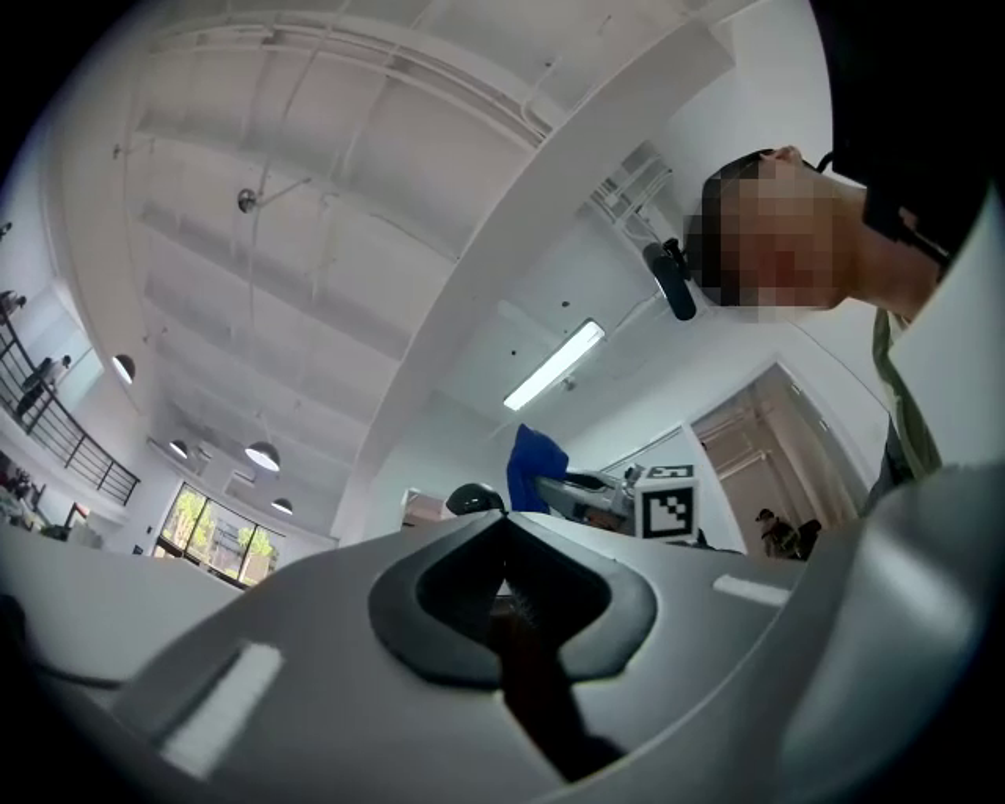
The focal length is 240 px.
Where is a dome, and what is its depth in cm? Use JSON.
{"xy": [475, 500], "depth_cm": 21.6}
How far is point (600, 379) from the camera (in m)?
3.046
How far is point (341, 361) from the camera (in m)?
2.850
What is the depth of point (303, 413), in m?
3.424
